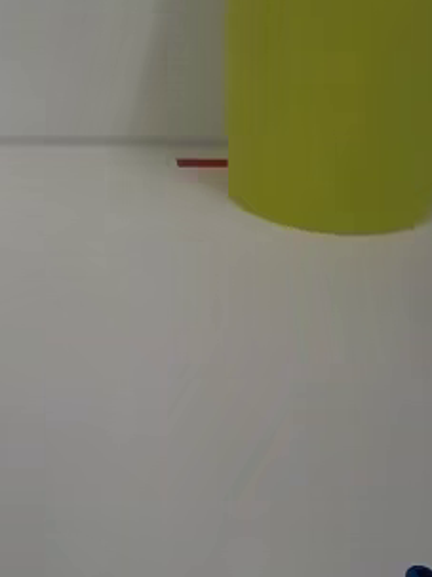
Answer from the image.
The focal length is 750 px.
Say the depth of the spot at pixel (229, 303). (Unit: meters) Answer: Roughly 0.447 m.
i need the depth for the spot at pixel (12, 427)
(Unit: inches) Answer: The spot at pixel (12, 427) sits about 13.3 in away.
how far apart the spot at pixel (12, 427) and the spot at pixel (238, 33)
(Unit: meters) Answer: About 0.307 m.
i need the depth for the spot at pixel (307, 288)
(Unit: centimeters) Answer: About 46.8 cm.
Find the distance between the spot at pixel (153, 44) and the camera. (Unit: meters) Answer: 0.638 m.
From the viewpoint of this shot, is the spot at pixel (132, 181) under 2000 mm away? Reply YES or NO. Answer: YES
